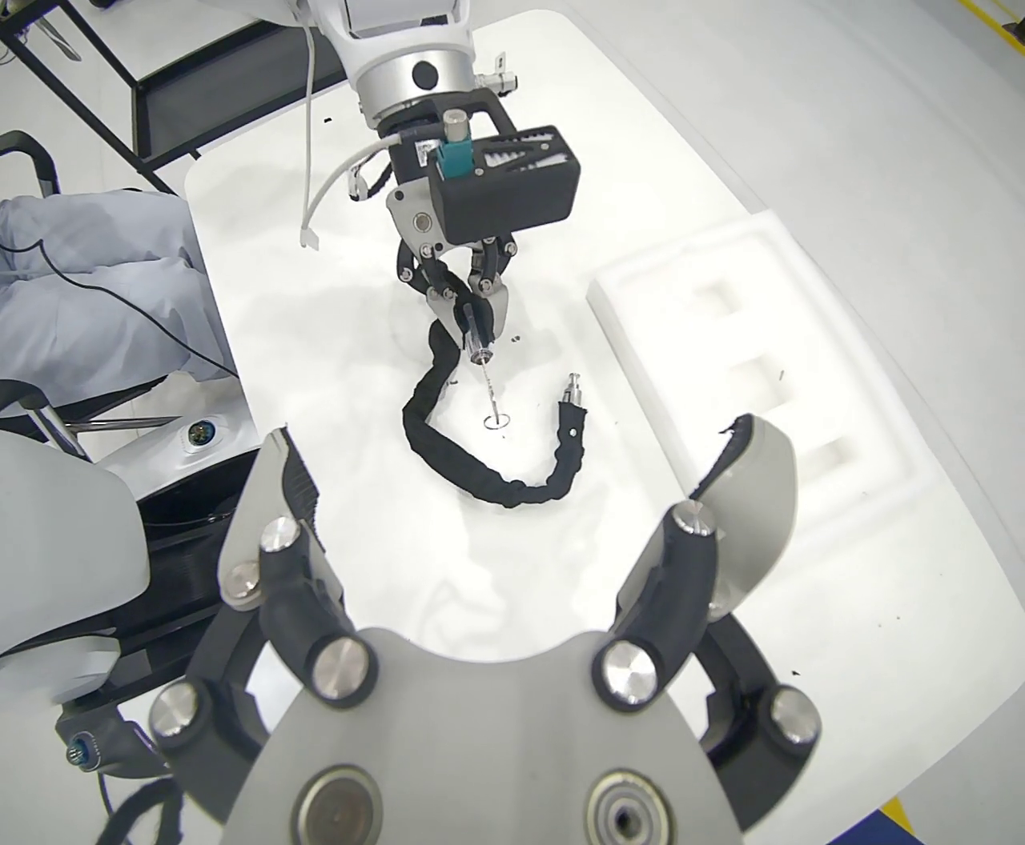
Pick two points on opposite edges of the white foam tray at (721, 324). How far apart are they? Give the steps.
Actual span ≈ 31.0 cm
Edges: (678, 242), (844, 537)
Span in the image = √((844 − 678)² + (537 − 242)²) = 338 px
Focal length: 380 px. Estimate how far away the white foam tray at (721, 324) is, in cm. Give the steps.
Depth = focal length × actual span ÷ span in the image = 380 × 31.0 ÷ 338 = 34.9 cm
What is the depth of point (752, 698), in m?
0.06
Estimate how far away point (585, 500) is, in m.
0.36
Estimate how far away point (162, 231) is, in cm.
59.2
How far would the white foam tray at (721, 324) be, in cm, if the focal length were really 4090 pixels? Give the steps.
Depth = focal length × actual span ÷ span in the image = 4090 × 31.0 ÷ 338 = 375.1 cm
